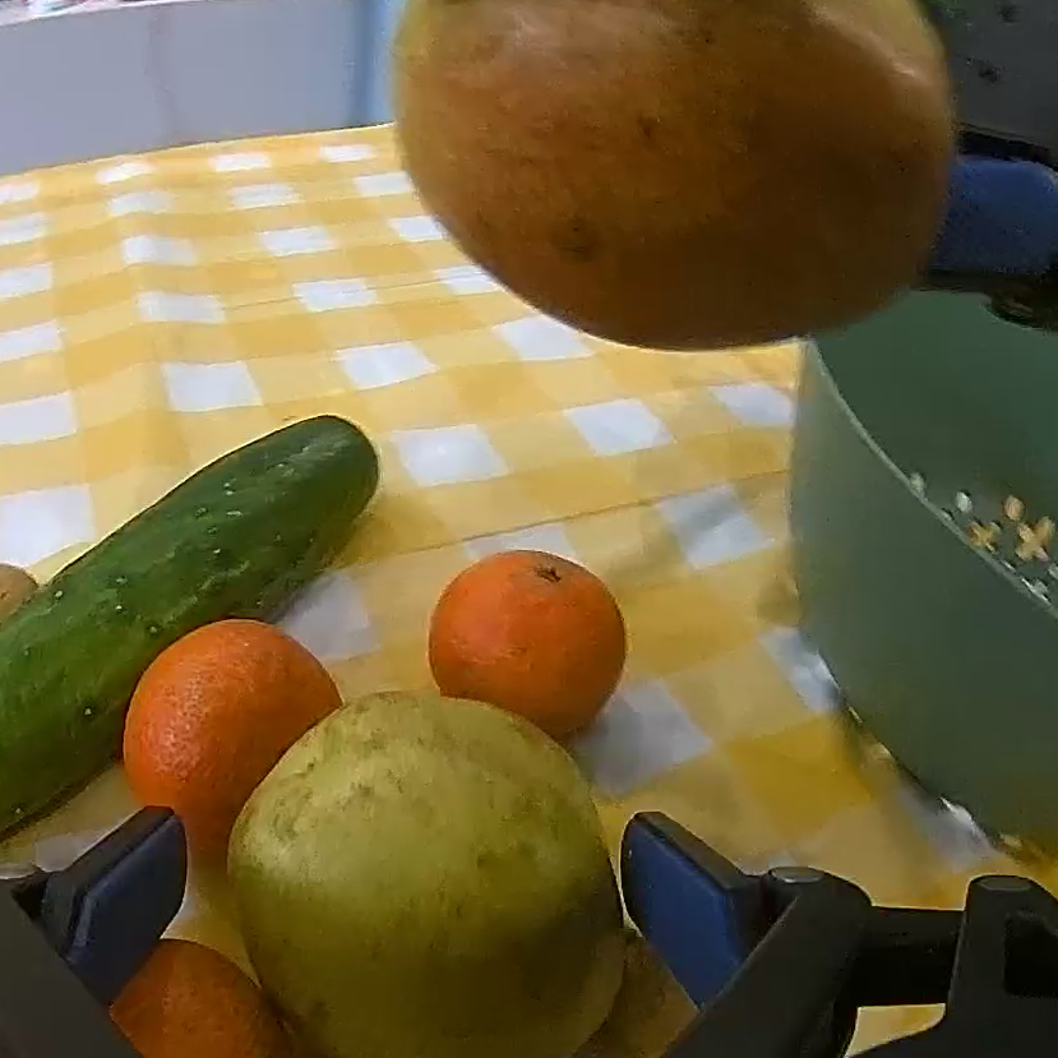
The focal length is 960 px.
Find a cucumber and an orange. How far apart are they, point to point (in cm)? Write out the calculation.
Cucumber: pixel (13, 722), depth ≈ 17.7 cm
Orange: pixel (530, 636), depth ≈ 20.4 cm
Gap in the image plane ≈ 10.6 cm
Depth gap = 20.4 - 17.7 = 2.7 cm
Total distance = √(gap in the image plane² + depth gap²) = √(10.6² + 2.7²) = 10.9 cm
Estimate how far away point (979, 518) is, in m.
0.294
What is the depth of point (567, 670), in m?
0.206
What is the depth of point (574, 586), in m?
0.210
